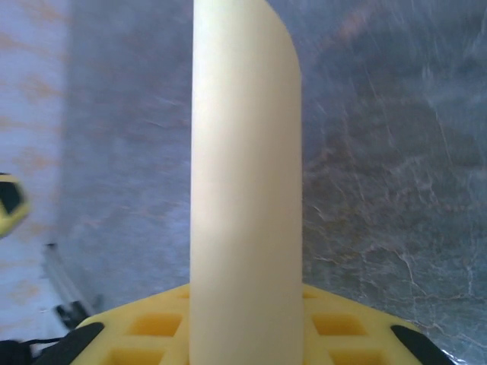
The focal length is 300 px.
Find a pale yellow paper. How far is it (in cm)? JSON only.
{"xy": [246, 319], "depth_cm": 5.0}
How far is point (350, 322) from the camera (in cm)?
6.9
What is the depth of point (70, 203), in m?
0.51
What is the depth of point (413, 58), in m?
0.14
